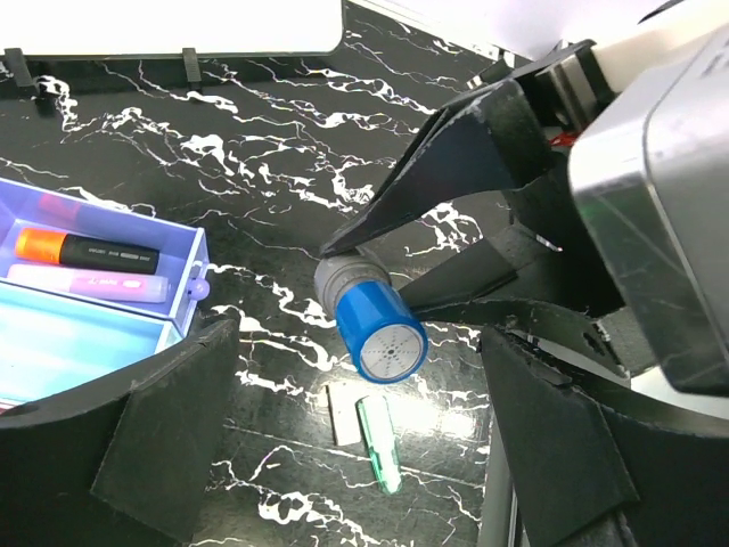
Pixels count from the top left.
To reach the orange-capped marker located at (85, 250), the hand has to go left.
The side offset from the fingertips to the purple bin located at (188, 286) works out to 0.138 m left.
In the gripper's forward direction, the gap from the tips to the purple bin located at (188, 286) measures 0.137 m.
The left/right displacement of the stamp located at (382, 331) relative to the tool tip is 0.007 m right.
